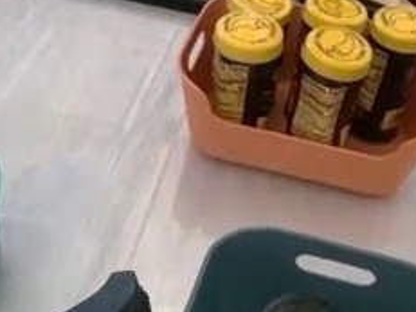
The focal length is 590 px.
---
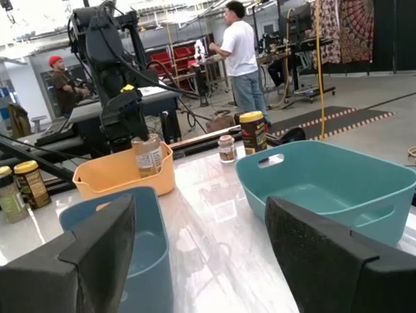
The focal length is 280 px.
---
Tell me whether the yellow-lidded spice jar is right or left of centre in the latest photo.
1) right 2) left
2)
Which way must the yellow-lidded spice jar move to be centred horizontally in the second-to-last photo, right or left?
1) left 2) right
1)
